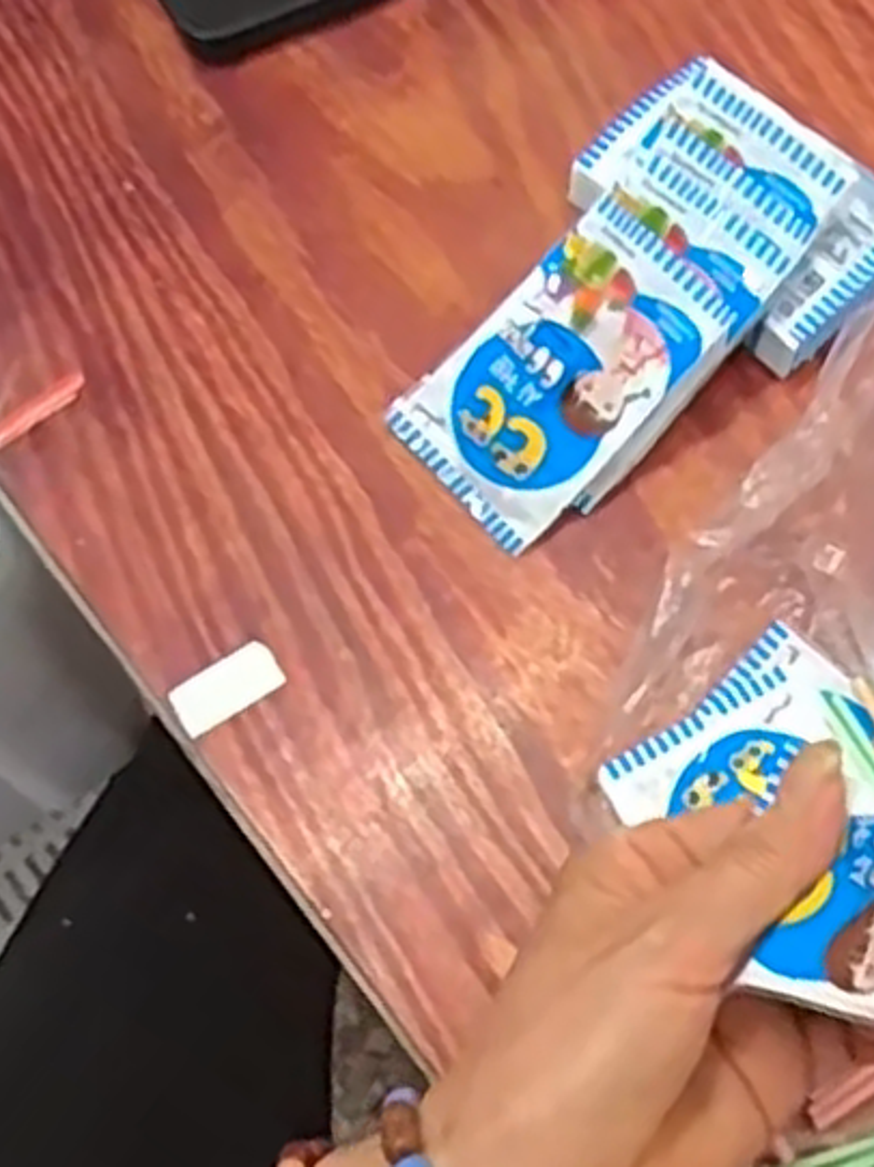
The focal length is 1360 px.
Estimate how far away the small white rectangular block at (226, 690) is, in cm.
41.6
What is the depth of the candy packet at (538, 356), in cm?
43.9
